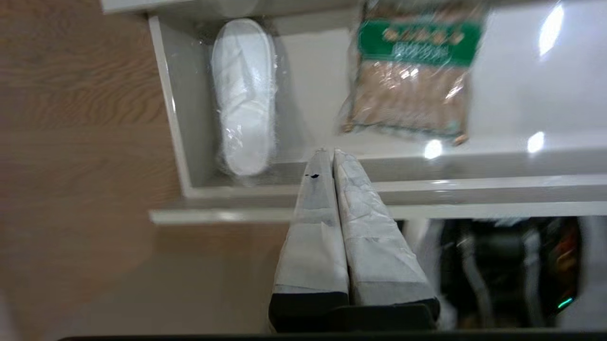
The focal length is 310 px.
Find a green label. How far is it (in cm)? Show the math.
Location: (408, 49)
Edge pixels: (358, 41), (477, 44)
Size in the image = sqrt((477 - 358)**2 + (44 - 41)**2) = 119 px
Physical size ~ 16.8 cm
Depth = focal length * physical size / size in the image = 310 * 16.8 / 119 = 43.8 cm
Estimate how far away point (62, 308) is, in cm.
123.4
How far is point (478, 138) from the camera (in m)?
0.544
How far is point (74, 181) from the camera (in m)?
1.196
